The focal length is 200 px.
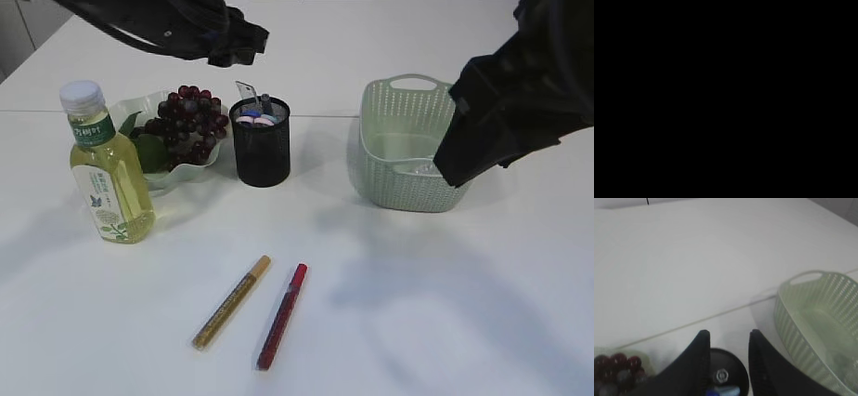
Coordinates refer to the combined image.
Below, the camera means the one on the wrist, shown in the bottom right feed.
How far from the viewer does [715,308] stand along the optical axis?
419 mm

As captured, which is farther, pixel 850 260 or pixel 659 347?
pixel 850 260

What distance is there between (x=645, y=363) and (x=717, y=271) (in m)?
0.28

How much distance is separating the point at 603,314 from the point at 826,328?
433 mm

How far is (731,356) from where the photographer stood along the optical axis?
24.1 centimetres

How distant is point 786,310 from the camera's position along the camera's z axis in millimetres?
309

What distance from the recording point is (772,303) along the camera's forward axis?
43.6cm

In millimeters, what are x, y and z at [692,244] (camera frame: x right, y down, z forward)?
(-96, -129, 577)

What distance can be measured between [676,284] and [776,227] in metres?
0.40

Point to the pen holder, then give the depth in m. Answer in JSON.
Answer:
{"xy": [736, 365], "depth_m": 0.237}

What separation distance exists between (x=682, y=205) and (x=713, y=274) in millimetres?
402

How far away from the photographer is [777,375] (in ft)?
0.24

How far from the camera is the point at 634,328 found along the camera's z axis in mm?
378

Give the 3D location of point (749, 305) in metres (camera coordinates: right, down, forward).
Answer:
(0.051, 0.032, 0.429)

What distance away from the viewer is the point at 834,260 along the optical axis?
1.809ft

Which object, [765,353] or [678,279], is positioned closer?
[765,353]

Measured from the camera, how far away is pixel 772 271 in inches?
20.08

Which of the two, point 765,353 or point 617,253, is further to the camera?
point 617,253

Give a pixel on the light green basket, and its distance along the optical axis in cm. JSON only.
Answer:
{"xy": [792, 322], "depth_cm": 29.8}
